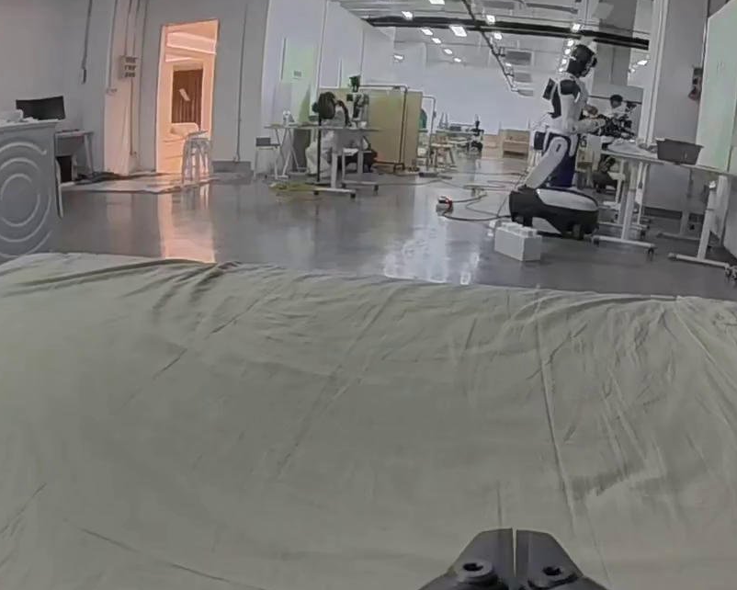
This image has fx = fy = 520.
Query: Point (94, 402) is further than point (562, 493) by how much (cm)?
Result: approximately 16.0 cm
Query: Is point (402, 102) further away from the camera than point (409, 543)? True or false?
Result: true
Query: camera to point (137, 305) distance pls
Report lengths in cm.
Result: approximately 89.0 cm
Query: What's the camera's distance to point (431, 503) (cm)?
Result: approximately 41.6 cm
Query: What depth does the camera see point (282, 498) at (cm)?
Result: approximately 42.7 cm
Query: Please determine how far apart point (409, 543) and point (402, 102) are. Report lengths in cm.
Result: approximately 695.2 cm
